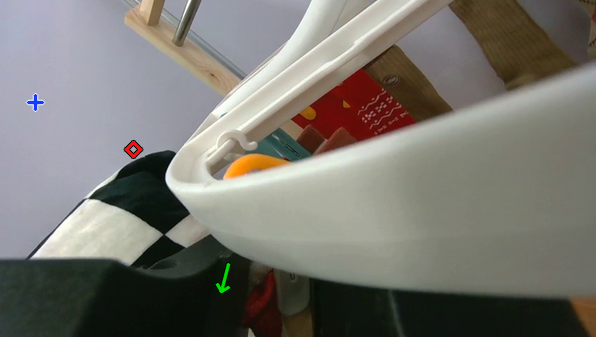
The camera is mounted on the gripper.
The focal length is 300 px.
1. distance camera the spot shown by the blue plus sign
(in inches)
20.5 inches
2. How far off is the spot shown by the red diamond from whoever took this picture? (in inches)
22.7 inches
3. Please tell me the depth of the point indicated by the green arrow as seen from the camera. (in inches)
2.7 inches
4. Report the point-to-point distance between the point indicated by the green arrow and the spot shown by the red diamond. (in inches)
23.2 inches
